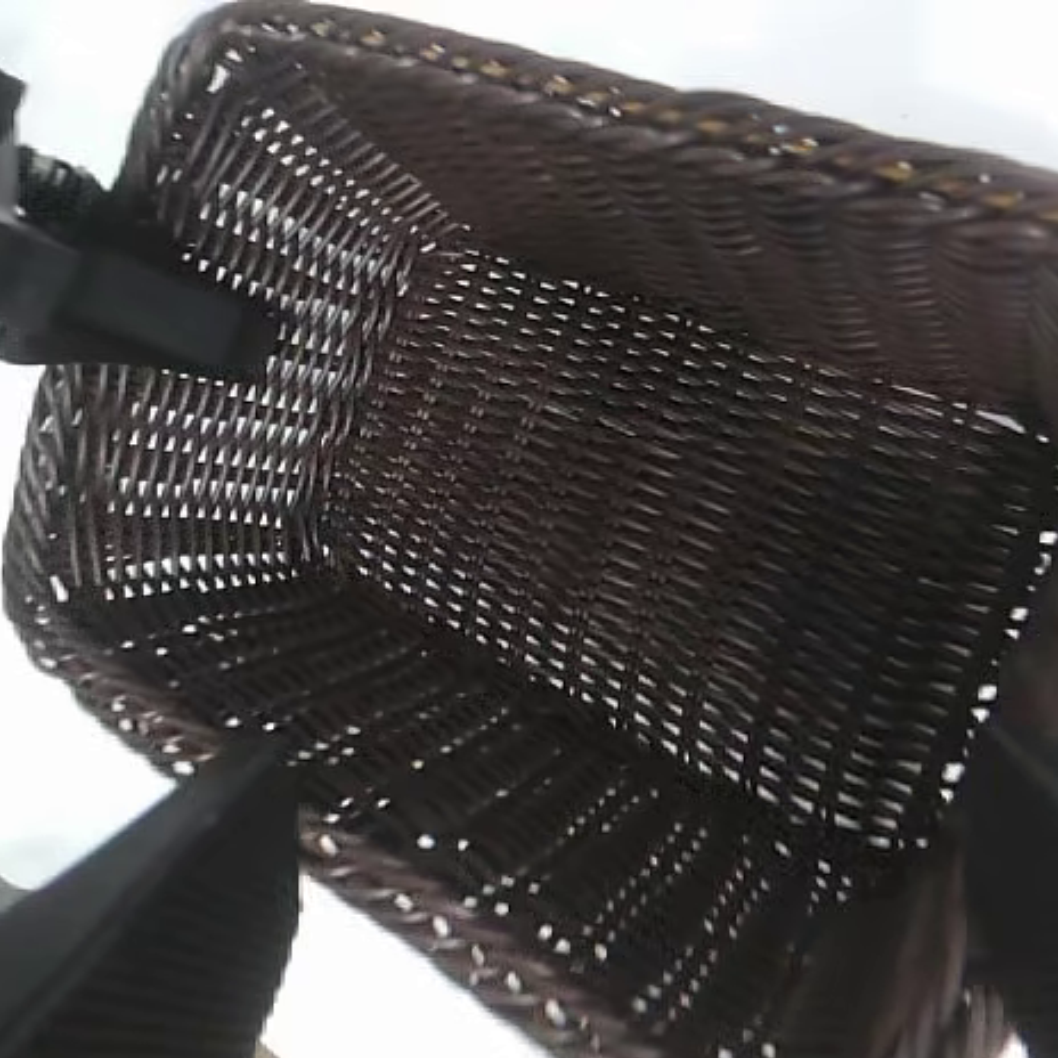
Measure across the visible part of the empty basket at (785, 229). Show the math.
Physical size ≈ 19.4 cm
Edge pixels: (448, 975), (767, 103)
Size in the image = √((767 − 448)² + (975 − 103)²) = 929 px
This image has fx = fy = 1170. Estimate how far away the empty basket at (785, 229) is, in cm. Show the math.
Distance = focal length × physical size / size in the image = 1170 × 19.4 / 929 = 24.4 cm
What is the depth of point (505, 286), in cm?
39.1
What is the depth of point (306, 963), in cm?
39.0
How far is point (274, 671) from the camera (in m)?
0.332
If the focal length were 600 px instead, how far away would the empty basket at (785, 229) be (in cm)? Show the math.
Distance = focal length × physical size / size in the image = 600 × 19.4 / 929 = 12.5 cm
